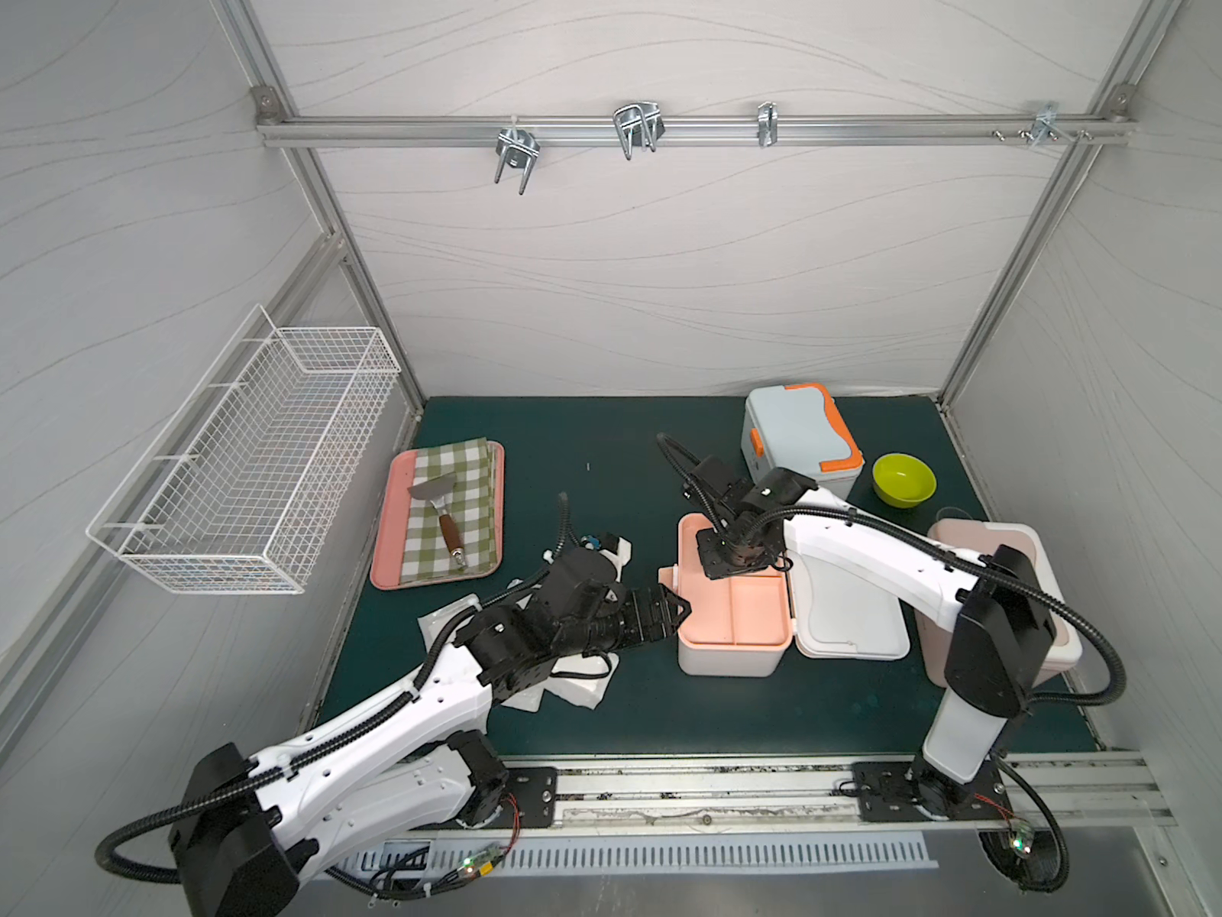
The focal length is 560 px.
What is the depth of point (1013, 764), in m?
0.79
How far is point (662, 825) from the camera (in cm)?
73.6
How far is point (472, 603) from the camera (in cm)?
59.0
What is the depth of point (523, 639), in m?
0.55
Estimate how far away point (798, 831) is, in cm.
73.1
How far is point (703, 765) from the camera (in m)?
0.78
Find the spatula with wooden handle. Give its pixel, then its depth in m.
(444, 484), 1.082 m
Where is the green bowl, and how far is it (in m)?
(900, 479), 1.086 m
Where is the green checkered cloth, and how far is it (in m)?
(472, 503), 1.050 m
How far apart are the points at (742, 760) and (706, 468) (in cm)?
43.3
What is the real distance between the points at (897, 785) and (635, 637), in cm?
43.4
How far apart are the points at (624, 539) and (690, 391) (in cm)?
58.6
